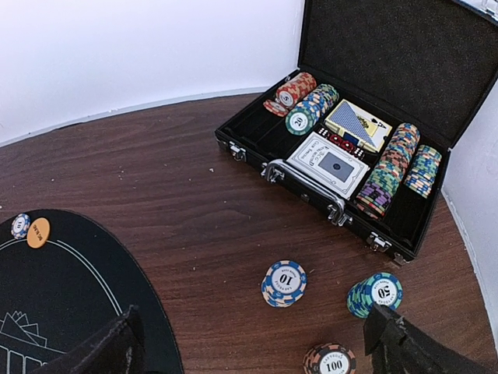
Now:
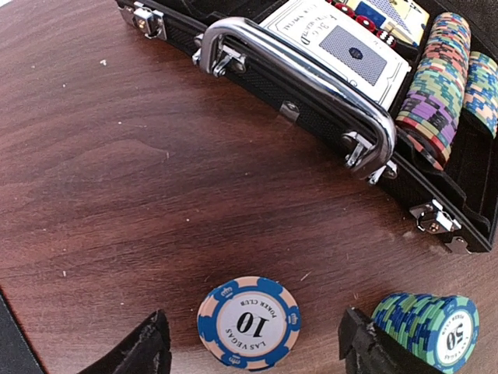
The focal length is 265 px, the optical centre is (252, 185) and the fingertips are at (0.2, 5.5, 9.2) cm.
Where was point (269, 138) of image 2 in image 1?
[295, 210]
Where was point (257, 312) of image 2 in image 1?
[288, 274]
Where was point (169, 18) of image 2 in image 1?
[248, 153]
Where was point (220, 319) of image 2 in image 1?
[273, 276]
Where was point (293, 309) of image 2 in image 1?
[303, 274]
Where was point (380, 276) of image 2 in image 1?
[352, 273]
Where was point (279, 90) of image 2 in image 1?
[300, 189]
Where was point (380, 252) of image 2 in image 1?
[352, 261]
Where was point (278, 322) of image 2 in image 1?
[297, 279]
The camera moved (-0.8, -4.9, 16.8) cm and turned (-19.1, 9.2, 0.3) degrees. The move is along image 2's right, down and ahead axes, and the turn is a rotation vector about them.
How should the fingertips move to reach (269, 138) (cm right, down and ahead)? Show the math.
In image 1: (295, 210)
Lens distortion: too large to triangulate
Depth ~ 14.5 cm
Right of the camera = (x - centre x) * depth / focal length = (269 - 252) * 14.5 / 265 = 0.9 cm
Down from the camera = (y - centre y) * depth / focal length = (138 - 185) * 14.5 / 265 = -2.6 cm
Offset = (right, down, depth) - fingertips = (0.9, -2.6, 14.5) - (0.2, 5.5, 9.2) = (0.7, -8.1, 5.3) cm
Is that point where the fingertips would close? no
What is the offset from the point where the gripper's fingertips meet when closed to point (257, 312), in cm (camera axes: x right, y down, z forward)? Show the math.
In image 1: (288, 274)
Lens distortion: noticeable, but triangulation still works here
Corrected for the turn = (288, 274) rotated by (19.1, -9.2, -0.3) degrees = (244, 182)
Disparity in y = 182 - 312 = -130 px
Pixels from centre = 182 - 185 = -3 px
Depth = (focal length * move down - pixels from centre * move ahead) / disparity = (265 * (-4.9) - (-3) * 16.8) / (-130) = (-1298.5 - (-50.4)) / (-130) = -1248.1 / (-130) = 9.6 cm
Right of the camera ~ 0.2 cm
Down from the camera ~ 5.0 cm
Offset = (right, down, depth) - fingertips = (0.2, 5.0, 9.6) - (0.2, 5.5, 9.2) = (0.0, -0.5, 0.4) cm
Is that point where the fingertips would close? maybe
